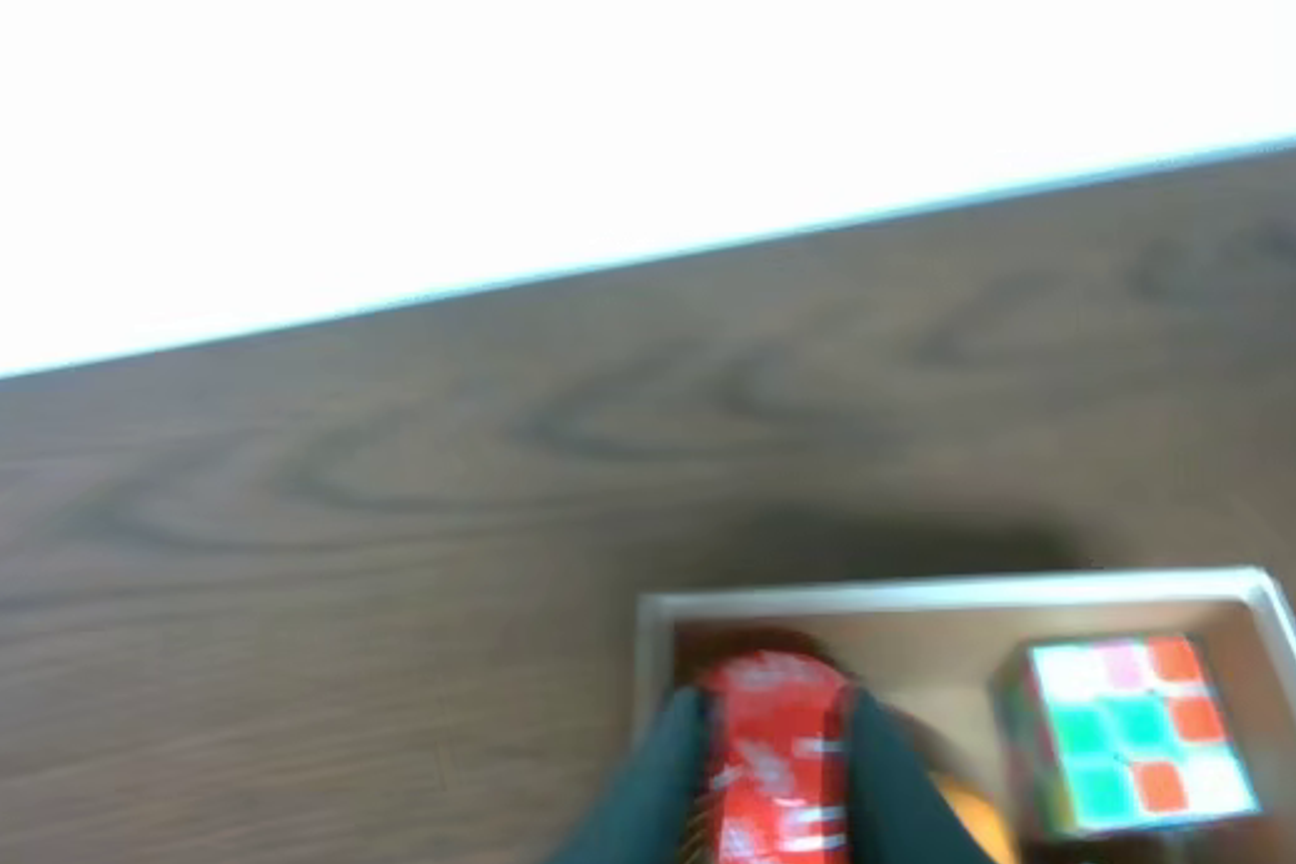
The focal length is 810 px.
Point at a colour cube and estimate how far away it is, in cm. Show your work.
Pixel: (1122, 755)
Opposite edges: (1009, 748), (1225, 719)
Span in pixels = sqrt((1225 - 1009)**2 + (748 - 719)**2) = 218 px
True span ~ 7.0 cm
Distance from the camera = focal length * true span / span in pixels = 810 * 7.0 / 218 = 26.0 cm
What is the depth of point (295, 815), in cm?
29.3
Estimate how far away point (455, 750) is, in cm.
30.7
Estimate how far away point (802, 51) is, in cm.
37.2
